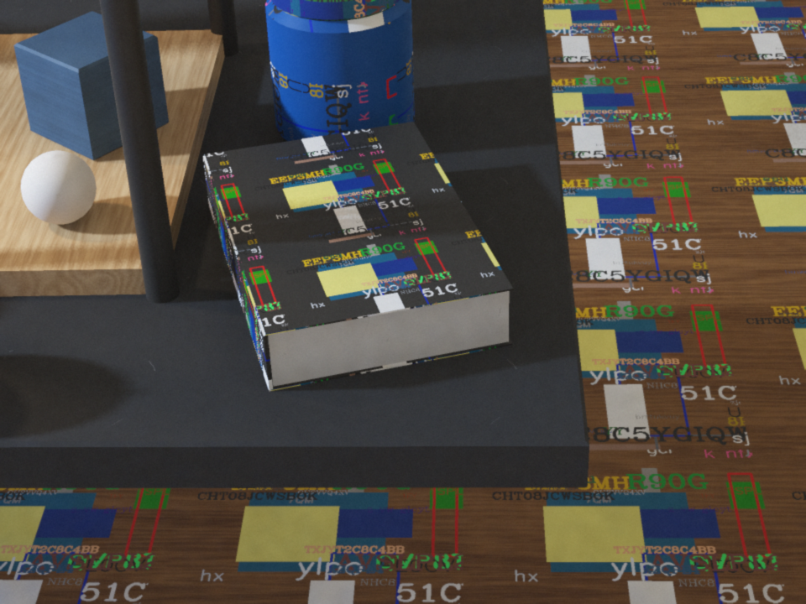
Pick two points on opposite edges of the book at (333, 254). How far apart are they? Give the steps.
Real size: about 13.4 cm
Opposite edges: (230, 274), (476, 227)
Apparent size = sqrt((476 - 230)^2 + (274 - 227)^2) = 250 px
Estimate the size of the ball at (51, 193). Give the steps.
Real size: about 4.0 cm
Opposite edges: (32, 213), (84, 161)
Apparent size = sqrt((84 - 32)^2 + (213 - 161)^2) = 74 px
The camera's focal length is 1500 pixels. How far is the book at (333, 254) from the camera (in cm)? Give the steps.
Distance from the camera = focal length * real size / apparent size = 1500 * 13.4 / 250 = 80.4 cm
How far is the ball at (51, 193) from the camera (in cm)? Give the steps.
Distance from the camera = focal length * real size / apparent size = 1500 * 4.0 / 74 = 81.1 cm
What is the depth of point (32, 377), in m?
0.762
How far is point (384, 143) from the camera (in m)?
0.878
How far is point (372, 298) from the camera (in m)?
0.748
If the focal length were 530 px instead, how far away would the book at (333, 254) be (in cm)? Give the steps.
Distance from the camera = focal length * real size / apparent size = 530 * 13.4 / 250 = 28.4 cm
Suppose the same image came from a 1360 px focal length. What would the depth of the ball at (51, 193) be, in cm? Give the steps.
Distance from the camera = focal length * real size / apparent size = 1360 * 4.0 / 74 = 73.5 cm
